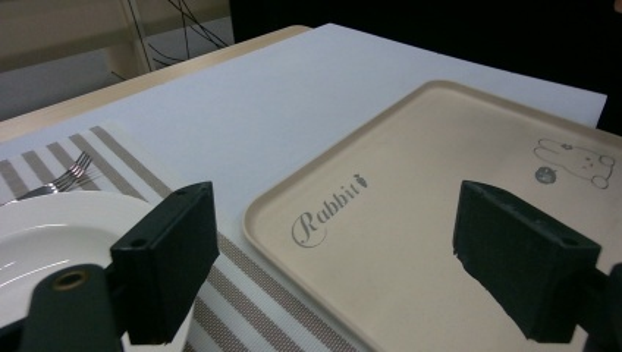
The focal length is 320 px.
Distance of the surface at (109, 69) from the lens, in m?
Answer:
1.125m
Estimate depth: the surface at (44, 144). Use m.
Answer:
0.338m
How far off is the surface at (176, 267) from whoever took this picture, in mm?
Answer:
72mm
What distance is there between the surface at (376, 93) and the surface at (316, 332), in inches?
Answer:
13.7in
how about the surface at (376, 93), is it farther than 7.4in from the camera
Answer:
Yes
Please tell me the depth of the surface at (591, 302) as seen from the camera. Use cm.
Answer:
6.0cm
